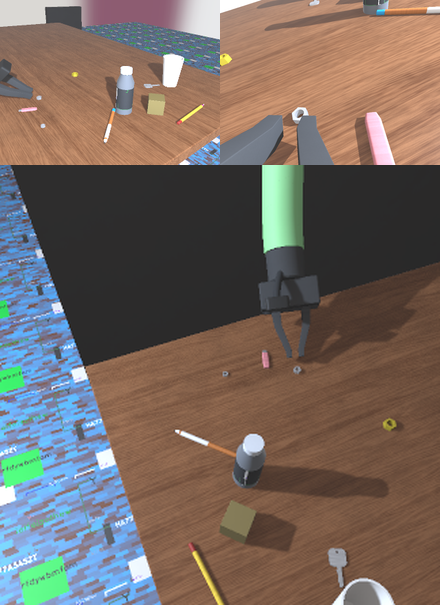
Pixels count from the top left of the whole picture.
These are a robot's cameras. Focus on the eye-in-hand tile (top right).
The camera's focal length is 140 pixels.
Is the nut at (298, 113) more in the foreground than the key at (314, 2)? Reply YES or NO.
YES.

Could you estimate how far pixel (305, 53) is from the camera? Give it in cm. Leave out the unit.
20.3

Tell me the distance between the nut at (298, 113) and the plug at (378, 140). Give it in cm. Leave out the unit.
7.0

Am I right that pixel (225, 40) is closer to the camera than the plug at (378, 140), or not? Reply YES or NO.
NO.

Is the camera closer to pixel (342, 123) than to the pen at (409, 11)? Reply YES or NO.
YES.

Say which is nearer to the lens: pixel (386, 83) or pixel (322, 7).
pixel (386, 83)

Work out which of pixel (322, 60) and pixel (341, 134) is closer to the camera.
pixel (341, 134)

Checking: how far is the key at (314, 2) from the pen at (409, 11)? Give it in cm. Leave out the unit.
25.0

